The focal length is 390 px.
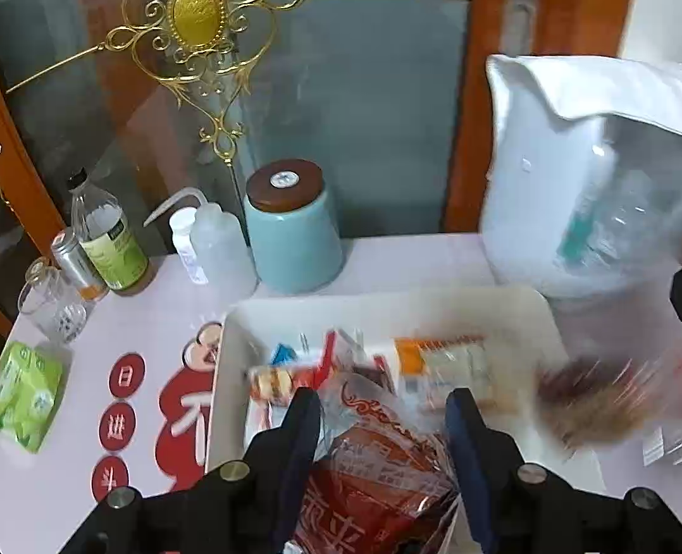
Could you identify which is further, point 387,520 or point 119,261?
point 119,261

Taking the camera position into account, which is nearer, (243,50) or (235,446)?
(235,446)

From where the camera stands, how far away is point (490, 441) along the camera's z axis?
0.279 ft

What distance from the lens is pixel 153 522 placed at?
6.4 cm

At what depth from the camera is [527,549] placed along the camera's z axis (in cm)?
5.4

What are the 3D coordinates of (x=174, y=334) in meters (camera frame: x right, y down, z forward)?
(-0.212, 0.070, 0.457)

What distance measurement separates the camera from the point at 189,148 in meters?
0.462

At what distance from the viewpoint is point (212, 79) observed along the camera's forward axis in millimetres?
389

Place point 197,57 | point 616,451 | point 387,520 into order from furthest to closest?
point 197,57 → point 616,451 → point 387,520

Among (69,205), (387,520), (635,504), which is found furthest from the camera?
(69,205)

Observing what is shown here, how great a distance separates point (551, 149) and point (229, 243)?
1.128 feet

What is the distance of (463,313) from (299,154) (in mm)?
285

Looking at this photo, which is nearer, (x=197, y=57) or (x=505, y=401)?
(x=505, y=401)

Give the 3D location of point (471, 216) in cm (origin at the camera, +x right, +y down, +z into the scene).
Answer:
(18.7, -9.0, 54.0)

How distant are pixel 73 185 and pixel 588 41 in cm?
61.8

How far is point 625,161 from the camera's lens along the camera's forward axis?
0.288 meters

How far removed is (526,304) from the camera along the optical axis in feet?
1.194

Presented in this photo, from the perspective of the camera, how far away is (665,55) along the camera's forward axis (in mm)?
300

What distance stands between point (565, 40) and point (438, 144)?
0.721ft

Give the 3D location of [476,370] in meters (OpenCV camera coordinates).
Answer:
(0.126, 0.087, 0.341)

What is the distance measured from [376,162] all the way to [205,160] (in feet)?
0.745

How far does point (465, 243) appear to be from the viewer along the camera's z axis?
1.714 feet

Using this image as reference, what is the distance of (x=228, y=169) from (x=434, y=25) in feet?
1.025
